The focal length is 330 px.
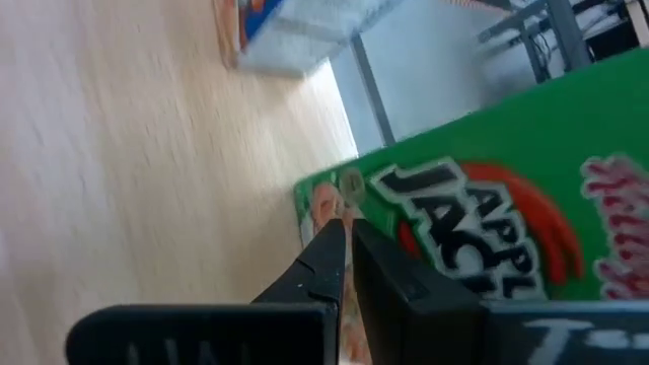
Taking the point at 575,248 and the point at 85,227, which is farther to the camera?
the point at 85,227

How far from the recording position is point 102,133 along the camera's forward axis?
10.7cm

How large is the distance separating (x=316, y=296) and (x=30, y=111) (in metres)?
0.102

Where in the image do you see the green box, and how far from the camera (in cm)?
(487, 223), 7.8 cm

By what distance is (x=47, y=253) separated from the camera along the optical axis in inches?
3.62

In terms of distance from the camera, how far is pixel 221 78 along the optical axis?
0.136 m

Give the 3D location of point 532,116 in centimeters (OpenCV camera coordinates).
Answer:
(4.5, -1.4, 7.1)

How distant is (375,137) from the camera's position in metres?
1.521

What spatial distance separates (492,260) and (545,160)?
25 mm

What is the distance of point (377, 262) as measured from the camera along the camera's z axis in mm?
74

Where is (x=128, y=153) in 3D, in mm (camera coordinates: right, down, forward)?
(-65, -9, 110)

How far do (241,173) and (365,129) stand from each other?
4.579ft

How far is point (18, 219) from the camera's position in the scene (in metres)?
0.090

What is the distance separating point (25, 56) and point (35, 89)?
1.1 cm

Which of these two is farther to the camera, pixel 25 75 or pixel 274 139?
pixel 274 139

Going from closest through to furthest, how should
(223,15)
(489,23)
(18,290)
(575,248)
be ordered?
(575,248), (18,290), (223,15), (489,23)

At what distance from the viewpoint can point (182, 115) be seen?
124 mm

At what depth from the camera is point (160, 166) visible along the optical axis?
0.377ft
